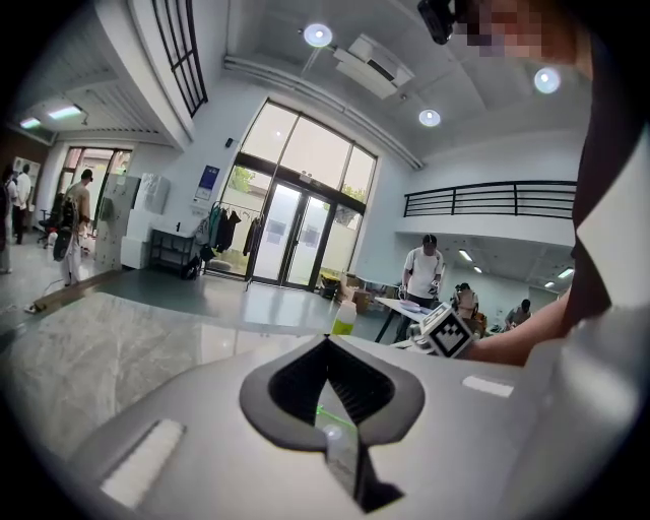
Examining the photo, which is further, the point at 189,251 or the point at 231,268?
the point at 231,268

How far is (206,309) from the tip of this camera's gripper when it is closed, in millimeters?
2210

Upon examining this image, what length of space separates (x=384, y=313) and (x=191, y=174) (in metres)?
5.254

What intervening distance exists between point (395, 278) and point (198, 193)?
5.497 m

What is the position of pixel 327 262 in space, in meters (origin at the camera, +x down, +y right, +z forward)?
(0.082, 0.079, 3.906)

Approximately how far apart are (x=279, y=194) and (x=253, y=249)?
4.360ft

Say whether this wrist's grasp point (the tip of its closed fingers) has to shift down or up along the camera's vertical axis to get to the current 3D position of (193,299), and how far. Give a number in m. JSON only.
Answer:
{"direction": "down", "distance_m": 0.496}

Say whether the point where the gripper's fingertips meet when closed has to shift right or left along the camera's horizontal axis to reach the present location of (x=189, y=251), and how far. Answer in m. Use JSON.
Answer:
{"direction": "left", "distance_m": 2.477}

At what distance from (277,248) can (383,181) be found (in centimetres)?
344.2

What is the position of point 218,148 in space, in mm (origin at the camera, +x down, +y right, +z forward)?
(-2135, -2032, 2221)

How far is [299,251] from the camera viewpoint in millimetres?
3561

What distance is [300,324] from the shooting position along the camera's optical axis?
82.94 inches

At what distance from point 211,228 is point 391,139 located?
4823mm

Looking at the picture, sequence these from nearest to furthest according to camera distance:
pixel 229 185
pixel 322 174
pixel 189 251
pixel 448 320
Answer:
pixel 448 320 → pixel 189 251 → pixel 229 185 → pixel 322 174

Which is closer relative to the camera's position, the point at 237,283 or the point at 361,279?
the point at 237,283

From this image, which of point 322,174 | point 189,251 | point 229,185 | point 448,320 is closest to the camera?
point 448,320

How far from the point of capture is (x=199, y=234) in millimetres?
2265

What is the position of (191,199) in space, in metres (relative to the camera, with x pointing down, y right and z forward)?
(-1.106, -2.453, 2.197)

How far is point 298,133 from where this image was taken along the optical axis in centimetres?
306.2

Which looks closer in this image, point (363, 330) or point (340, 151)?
point (363, 330)

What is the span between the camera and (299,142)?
3.119 meters

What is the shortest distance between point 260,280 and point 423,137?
251.86 inches

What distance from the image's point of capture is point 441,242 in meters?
3.879

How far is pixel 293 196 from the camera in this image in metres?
3.299

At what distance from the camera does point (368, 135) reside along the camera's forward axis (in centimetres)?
349.1

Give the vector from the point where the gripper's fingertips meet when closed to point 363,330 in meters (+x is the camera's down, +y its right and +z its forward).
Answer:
(1.161, 0.649, 2.319)

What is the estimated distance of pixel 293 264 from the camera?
3552mm
